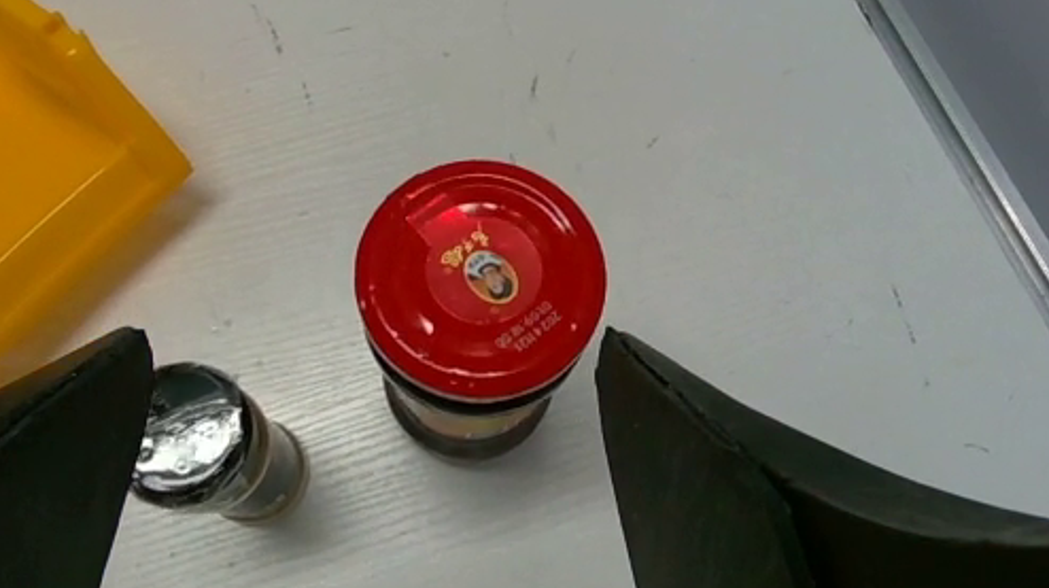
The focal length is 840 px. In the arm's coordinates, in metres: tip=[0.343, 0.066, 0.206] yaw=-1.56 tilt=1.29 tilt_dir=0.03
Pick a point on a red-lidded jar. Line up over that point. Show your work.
Red-lidded jar: pixel (480, 266)
Spot straight below the gripper: (421, 490)
Error right in the picture ~ 0.021 m
Error up in the picture ~ 0.039 m
Picture right, in the arm's axes = (cos(yaw), sin(yaw)) = (cos(-1.56), sin(-1.56)) = (0.011, -1.000)
Picture up, in the arm's axes = (-sin(yaw), cos(yaw)) = (1.000, 0.011)
Move = error right * picture right + error up * picture up = 0.021 * (0.011, -1.000) + 0.039 * (1.000, 0.011) = (0.039, -0.021) m
New position = tip + move = (0.343, 0.066) + (0.039, -0.021) = (0.382, 0.045) m
Length of the move = sqrt(0.039**2 + (-0.021)**2) = 0.044 m
Lined up to begin with (within 0.02 m)? 0.044 >= 0.02, so no
